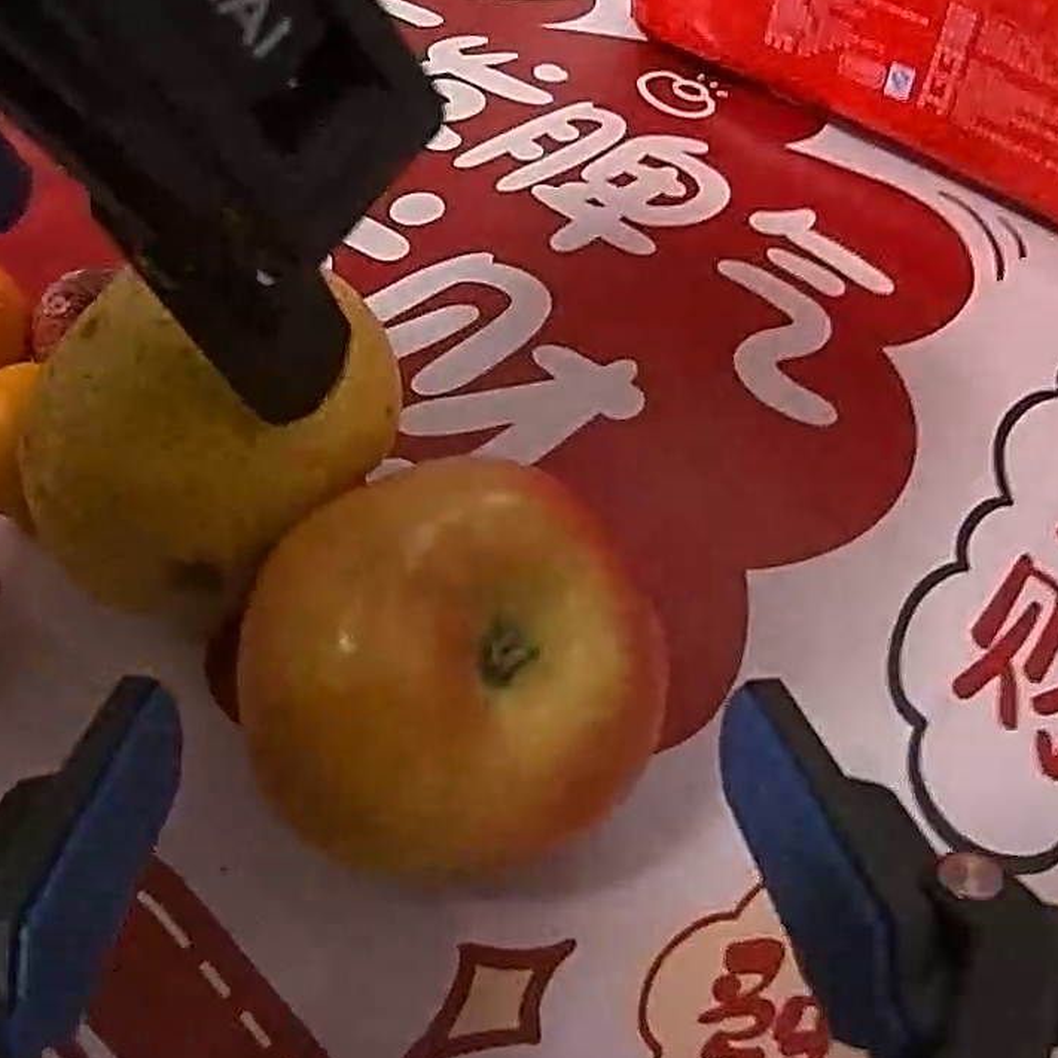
The red-yellow apple at (x=454, y=667) doesn't move, so does the red package at (x=1011, y=21) have to travel farther from the camera or closer to the camera to get to it? Format: JSON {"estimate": "closer"}
With the red package at (x=1011, y=21) as the goal, is the required motion of the red-yellow apple at (x=454, y=667) to the left or to the right in the image? Format: JSON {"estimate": "right"}
Would the red-yellow apple at (x=454, y=667) be narrow enough to fit between fingers spread 4 centimetres apart? Format: JSON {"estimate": false}
Using the red package at (x=1011, y=21) as the origin, is the red-yellow apple at (x=454, y=667) up or down along the image's vertical axis? Format: JSON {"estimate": "down"}
